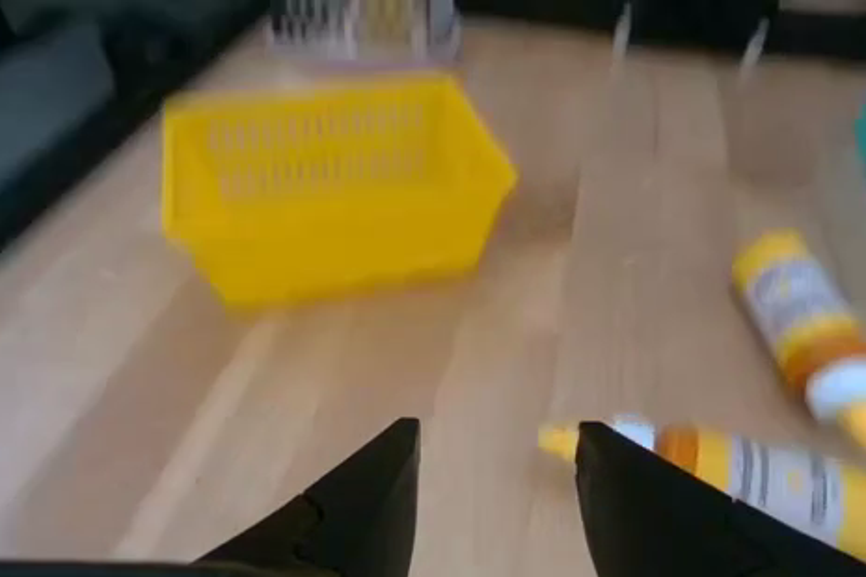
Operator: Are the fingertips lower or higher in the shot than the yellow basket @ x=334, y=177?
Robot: lower
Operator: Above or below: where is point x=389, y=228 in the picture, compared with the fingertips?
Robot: above
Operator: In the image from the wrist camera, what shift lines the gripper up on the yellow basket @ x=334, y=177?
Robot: left by 7.2 centimetres, up by 2.5 centimetres
